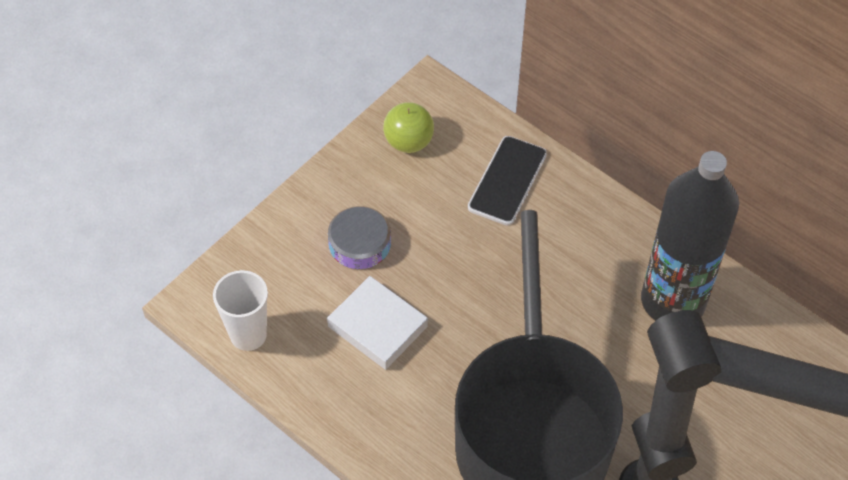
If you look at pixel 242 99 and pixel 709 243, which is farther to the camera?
pixel 242 99

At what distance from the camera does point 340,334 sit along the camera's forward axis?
190.2 centimetres

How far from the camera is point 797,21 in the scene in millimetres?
1970

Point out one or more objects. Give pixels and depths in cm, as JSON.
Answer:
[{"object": "phone", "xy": [507, 180], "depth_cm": 203.3}, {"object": "bottle", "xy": [690, 239], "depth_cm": 174.0}]

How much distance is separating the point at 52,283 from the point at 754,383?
161.0cm

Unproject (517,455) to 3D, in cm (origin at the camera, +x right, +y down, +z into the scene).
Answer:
(11.7, 26.9, 181.0)

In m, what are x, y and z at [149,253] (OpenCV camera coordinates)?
(-0.518, 0.025, 2.740)

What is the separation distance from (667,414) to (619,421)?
0.181 m

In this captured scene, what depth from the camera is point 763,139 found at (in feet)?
7.172

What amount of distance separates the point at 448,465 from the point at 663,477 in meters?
0.285

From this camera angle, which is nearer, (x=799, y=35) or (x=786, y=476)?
(x=786, y=476)

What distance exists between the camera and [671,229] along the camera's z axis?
1.751 m

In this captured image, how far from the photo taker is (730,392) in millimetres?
1863

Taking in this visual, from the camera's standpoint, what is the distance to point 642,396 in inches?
73.20

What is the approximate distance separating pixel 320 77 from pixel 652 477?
1530 mm

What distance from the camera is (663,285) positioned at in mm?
1846

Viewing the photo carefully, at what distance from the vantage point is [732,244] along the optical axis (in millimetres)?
2423

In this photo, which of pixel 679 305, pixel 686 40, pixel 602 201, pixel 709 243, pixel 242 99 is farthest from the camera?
pixel 242 99
